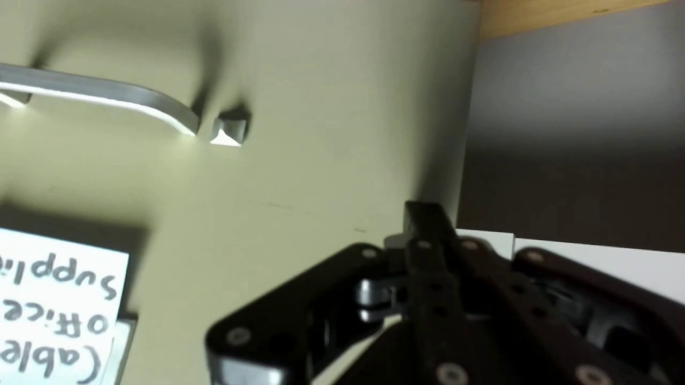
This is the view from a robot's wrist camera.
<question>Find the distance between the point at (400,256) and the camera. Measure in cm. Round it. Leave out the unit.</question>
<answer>13</answer>
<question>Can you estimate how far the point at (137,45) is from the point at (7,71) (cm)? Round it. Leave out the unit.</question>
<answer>7</answer>
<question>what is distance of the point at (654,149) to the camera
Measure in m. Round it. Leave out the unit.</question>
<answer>0.81</answer>
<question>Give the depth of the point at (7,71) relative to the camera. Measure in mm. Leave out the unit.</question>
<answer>200</answer>
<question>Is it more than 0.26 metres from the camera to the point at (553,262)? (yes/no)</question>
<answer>no</answer>
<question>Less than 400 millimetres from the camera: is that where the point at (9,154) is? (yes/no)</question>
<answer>yes</answer>
